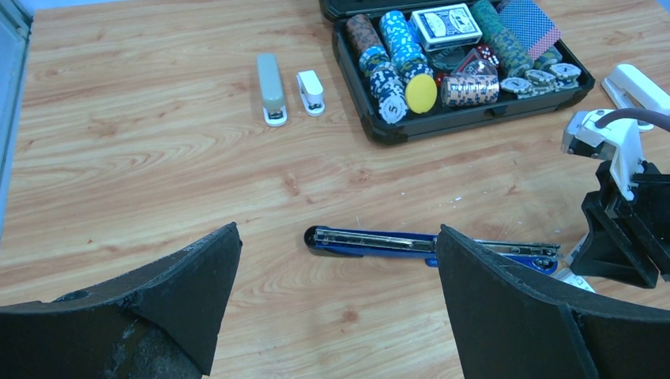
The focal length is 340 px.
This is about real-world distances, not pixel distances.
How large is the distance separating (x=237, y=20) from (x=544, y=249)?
558mm

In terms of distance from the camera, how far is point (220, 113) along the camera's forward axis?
0.47 meters

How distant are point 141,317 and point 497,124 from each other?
1.666 feet

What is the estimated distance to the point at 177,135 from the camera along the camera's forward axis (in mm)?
446

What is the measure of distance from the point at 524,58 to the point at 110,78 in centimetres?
58.9

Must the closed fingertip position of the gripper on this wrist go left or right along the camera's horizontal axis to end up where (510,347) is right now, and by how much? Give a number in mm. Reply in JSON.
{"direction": "right", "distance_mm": 44}

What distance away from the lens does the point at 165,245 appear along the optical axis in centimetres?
37.8

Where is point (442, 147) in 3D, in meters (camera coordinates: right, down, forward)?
(0.137, -0.062, 0.463)

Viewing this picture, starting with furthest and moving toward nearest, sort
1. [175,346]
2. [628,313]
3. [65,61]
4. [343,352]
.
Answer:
[65,61] → [343,352] → [175,346] → [628,313]

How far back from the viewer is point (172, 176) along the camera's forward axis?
41.8 cm

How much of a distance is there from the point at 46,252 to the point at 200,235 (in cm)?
16.3

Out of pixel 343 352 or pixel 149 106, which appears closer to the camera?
pixel 343 352

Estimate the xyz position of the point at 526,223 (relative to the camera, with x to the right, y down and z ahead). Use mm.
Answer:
(227, 38, 416)

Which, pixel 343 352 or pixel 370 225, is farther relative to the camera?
pixel 370 225

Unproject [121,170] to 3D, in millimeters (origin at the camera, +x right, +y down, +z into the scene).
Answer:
(-271, -27, 417)

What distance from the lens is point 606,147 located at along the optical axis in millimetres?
279

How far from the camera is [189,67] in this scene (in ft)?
1.65

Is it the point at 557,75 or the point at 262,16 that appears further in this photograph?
the point at 262,16

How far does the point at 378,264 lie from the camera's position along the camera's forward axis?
382 mm

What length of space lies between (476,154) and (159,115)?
43.3 cm

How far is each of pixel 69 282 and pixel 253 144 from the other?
24.8 cm

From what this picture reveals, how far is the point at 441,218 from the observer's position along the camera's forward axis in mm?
413

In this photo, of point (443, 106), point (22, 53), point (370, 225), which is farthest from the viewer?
point (22, 53)

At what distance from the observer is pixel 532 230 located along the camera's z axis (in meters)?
0.41

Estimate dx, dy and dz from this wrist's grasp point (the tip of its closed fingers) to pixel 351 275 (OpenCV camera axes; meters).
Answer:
(0.012, 0.074, 0.225)

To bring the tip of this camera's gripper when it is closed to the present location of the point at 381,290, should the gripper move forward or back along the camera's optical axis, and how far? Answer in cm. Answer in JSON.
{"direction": "forward", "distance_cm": 21.9}

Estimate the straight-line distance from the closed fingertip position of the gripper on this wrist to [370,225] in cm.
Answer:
25.7
